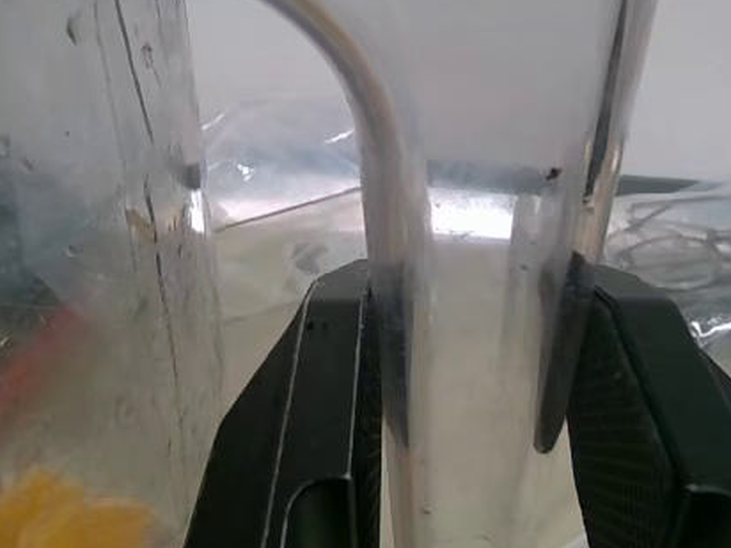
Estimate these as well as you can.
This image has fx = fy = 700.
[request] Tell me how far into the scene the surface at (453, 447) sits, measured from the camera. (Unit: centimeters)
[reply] about 9.1 cm
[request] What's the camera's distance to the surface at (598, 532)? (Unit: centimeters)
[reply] about 7.7 cm
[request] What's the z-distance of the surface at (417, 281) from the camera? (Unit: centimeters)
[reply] about 7.4 cm
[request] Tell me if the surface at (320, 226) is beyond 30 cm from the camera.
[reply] yes
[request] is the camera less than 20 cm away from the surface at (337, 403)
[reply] yes
